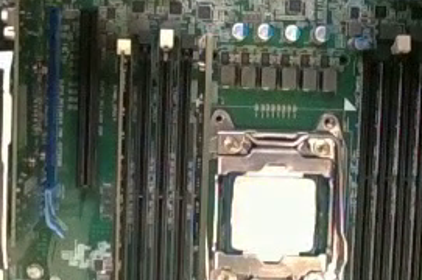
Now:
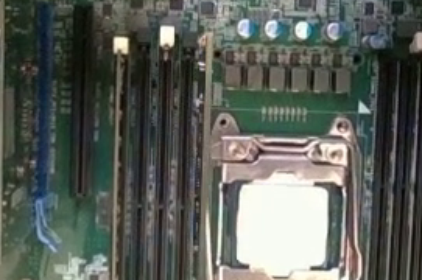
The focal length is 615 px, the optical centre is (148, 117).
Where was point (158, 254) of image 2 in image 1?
[157, 240]
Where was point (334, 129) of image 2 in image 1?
[321, 125]
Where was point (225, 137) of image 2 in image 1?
[220, 132]
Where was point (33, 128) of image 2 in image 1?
[42, 123]
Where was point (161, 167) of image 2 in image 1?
[161, 160]
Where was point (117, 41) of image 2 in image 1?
[120, 43]
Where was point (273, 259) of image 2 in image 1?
[265, 245]
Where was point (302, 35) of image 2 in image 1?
[292, 37]
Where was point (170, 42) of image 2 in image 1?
[169, 44]
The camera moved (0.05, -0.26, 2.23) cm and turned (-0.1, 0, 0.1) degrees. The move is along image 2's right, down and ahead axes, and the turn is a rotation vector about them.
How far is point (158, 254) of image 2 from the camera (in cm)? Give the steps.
In image 1: (157, 240)
Lens distortion: small
Corrected for the turn = (157, 240) rotated by (0.1, 0, -0.1) degrees = (157, 239)
Disparity in y = 239 - 254 = -15 px
Pixels from centre = 239 - 117 = 122 px
Depth = (focal length · move down - pixels from centre · move ahead) / disparity = (615 · (-0.26) - 122 · 2.23) / (-15) = (-159.9 - 272.06) / (-15) = -431.96 / (-15) = 28.8 cm
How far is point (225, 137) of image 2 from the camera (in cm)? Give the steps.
In image 1: (220, 132)
Lens distortion: small
Corrected for the turn = (220, 132) rotated by (0.1, 0, -0.1) degrees = (220, 131)
Disparity in y = 131 - 137 = -6 px, too small to triangulate
Estimated depth ≈ 28.9 cm
